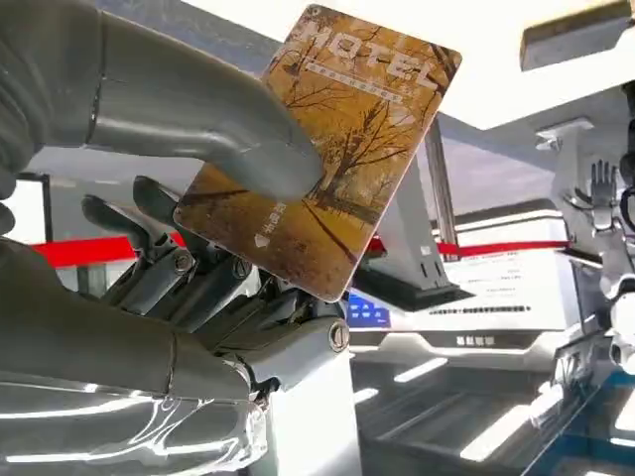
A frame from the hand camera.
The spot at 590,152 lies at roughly 345 cm from the camera.
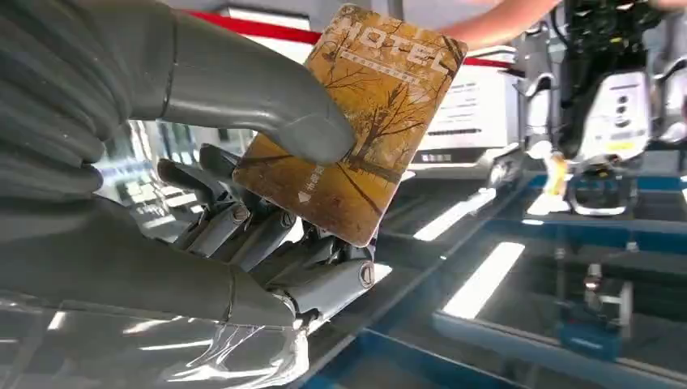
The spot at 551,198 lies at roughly 178 cm from the camera.
